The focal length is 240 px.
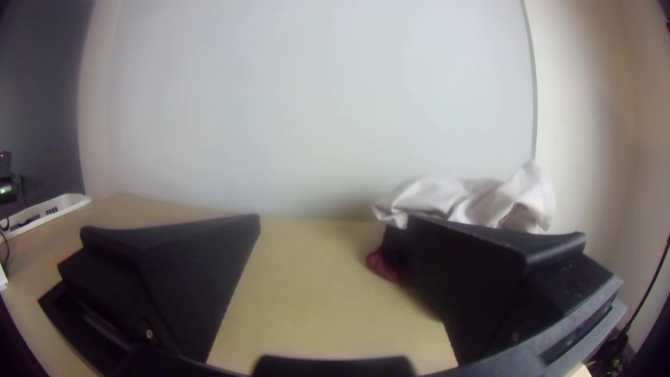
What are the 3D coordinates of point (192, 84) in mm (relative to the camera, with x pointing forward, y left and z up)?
(692, 494, 260)

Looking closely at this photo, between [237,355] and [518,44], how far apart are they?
0.987 metres

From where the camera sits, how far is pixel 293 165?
695 millimetres

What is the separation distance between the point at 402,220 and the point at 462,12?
2.118 feet

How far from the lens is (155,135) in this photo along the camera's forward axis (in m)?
0.746

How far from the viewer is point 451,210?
1.024 feet

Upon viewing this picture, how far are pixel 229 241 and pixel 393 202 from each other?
30.5 cm

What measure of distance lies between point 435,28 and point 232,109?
65.9 cm

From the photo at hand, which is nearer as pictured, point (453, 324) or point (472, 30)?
point (453, 324)

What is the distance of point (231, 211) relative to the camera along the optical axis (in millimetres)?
749

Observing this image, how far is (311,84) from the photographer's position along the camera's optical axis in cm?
64.9

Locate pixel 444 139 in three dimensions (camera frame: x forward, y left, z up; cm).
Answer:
(63.0, -30.8, 5.9)

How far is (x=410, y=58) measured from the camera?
60.3cm

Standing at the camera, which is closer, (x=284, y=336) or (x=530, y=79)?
(x=284, y=336)

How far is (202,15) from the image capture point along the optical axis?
2.116 feet

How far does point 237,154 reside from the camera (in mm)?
712

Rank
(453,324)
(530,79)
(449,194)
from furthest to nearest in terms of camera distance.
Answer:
(530,79), (449,194), (453,324)

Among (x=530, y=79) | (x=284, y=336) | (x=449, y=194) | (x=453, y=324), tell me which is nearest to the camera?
(x=453, y=324)

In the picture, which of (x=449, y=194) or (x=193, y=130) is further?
(x=193, y=130)

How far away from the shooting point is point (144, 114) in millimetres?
740

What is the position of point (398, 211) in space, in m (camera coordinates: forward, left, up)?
(0.351, -0.095, -0.079)

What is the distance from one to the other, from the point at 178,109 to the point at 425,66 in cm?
82.7

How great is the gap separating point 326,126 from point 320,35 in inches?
10.48
